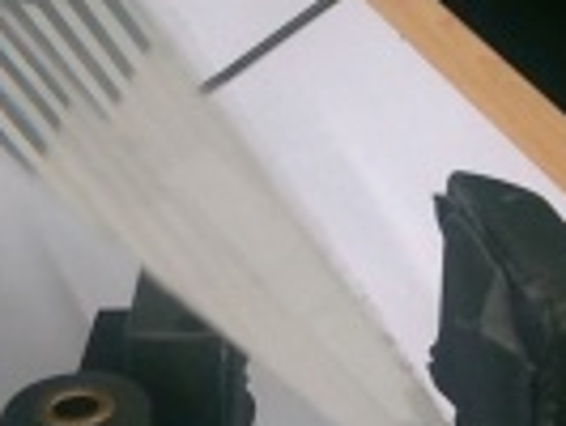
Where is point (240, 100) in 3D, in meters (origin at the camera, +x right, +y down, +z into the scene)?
(-0.022, -0.057, 0.470)

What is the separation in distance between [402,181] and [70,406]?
402 millimetres

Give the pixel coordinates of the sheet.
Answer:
(214, 210)

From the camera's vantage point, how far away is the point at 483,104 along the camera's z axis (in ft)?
1.914

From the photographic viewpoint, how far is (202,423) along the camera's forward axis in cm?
7.6

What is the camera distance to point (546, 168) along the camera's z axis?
548mm

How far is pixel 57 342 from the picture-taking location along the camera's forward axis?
1.058ft

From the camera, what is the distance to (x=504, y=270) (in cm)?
9.0

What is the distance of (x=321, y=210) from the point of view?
16.66 inches

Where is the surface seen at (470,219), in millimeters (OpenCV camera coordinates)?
(21, 1, 104)

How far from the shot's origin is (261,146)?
0.446 meters

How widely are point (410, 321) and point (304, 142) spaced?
0.379 ft

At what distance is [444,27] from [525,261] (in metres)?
0.587

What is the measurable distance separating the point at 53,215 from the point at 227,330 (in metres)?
0.304

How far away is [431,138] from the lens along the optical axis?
502 millimetres
